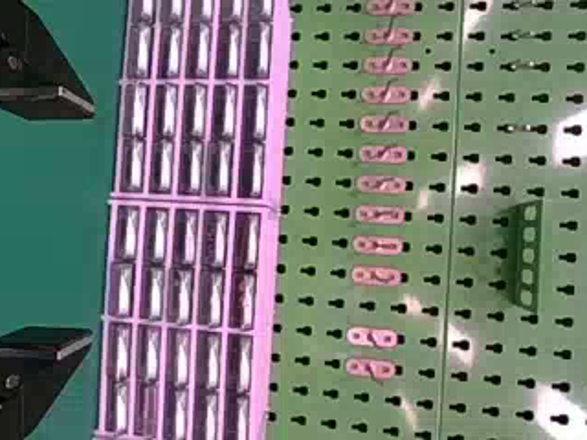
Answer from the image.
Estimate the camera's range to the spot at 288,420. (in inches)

25.7 in.

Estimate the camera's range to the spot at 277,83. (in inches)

22.8 in.

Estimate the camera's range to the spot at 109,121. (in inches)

20.5 in.

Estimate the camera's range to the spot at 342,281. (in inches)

25.8 in.

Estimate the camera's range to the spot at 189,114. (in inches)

21.1 in.

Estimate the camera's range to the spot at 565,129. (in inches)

25.3 in.

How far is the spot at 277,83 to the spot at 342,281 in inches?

12.8 in.

